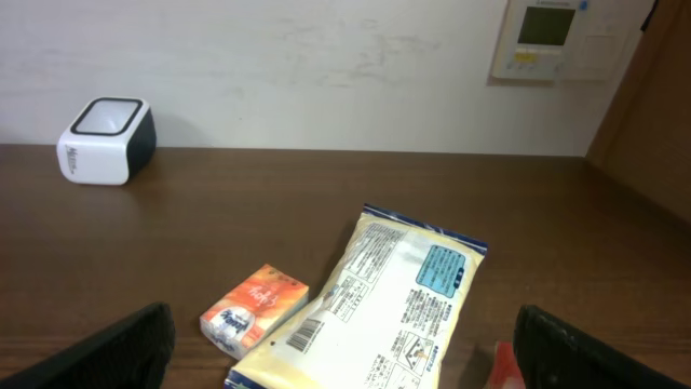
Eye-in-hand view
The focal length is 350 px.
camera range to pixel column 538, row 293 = 0.349 m
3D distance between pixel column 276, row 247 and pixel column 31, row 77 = 0.488 m
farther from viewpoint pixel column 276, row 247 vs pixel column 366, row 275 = pixel column 276, row 247
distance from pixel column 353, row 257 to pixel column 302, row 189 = 0.204 m
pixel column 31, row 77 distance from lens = 0.529 m
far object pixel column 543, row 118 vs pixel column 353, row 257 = pixel column 543, row 118
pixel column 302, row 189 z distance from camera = 0.499 m
